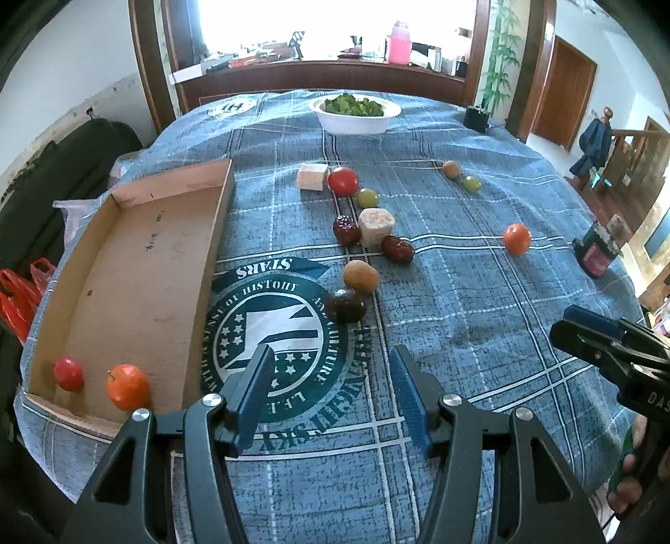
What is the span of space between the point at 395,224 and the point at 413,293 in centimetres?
8.0

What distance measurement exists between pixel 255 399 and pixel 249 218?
20.9 cm

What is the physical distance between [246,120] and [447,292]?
0.504 m

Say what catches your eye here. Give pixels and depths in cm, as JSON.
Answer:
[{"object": "cardboard tray", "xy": [138, 268], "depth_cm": 21.0}]

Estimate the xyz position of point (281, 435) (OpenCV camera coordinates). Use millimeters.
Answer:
(-31, 94, 137)

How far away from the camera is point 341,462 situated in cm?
12.7

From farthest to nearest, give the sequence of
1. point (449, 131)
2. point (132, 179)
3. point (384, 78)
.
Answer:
point (384, 78) > point (449, 131) > point (132, 179)

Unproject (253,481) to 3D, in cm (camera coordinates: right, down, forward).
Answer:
(-4.7, 11.9, 11.6)

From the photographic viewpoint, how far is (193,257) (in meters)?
0.219

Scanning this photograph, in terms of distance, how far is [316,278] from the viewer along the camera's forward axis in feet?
0.681

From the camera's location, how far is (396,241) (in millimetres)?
212

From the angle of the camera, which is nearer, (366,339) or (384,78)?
(366,339)

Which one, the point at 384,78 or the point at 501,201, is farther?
the point at 384,78

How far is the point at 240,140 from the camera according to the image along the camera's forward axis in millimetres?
351

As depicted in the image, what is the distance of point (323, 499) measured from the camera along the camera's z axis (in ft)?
0.364

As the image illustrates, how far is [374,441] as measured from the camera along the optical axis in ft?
0.442

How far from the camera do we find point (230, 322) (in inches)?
7.19

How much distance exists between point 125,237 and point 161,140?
0.318 m
